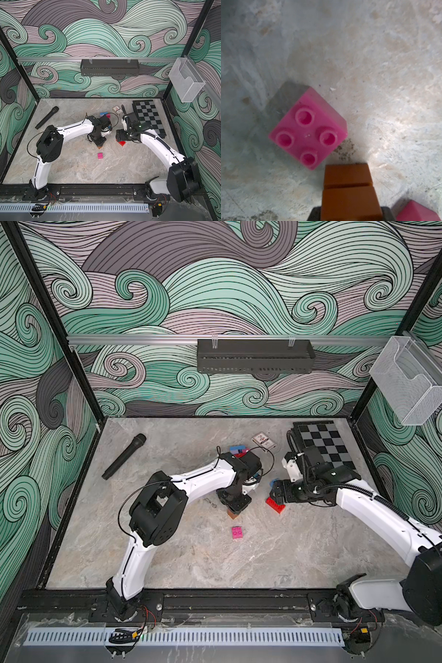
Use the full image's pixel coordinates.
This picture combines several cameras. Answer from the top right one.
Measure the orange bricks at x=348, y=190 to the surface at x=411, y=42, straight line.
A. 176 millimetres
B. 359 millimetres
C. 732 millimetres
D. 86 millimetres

D

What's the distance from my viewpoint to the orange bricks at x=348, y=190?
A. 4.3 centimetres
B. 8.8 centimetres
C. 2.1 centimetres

B

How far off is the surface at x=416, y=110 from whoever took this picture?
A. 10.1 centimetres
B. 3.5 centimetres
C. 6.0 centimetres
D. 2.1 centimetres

A

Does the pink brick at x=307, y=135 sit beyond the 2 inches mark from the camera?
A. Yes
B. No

A

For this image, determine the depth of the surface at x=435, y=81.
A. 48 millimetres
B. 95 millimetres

B

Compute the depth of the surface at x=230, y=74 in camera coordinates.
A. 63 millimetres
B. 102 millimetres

B

